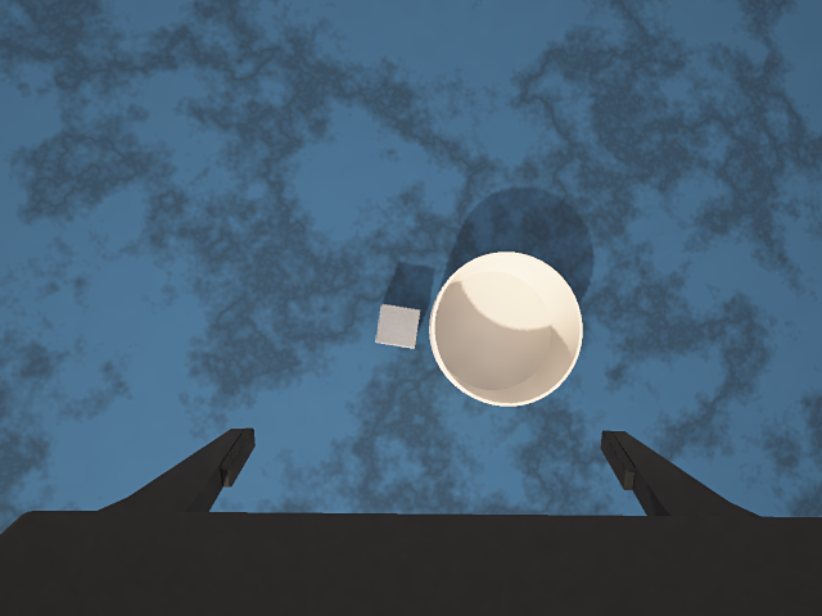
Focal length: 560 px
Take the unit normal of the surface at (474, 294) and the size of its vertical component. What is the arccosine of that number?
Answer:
0°
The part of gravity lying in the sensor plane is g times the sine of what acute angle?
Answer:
7°
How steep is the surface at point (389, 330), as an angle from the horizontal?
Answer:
0°
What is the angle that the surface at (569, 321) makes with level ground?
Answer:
86°
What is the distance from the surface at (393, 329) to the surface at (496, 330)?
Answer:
6.3 centimeters
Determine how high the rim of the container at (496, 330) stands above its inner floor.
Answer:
3.2 centimeters
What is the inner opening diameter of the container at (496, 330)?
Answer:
7.7 centimeters
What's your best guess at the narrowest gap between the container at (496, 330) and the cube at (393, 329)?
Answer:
0.6 centimeters
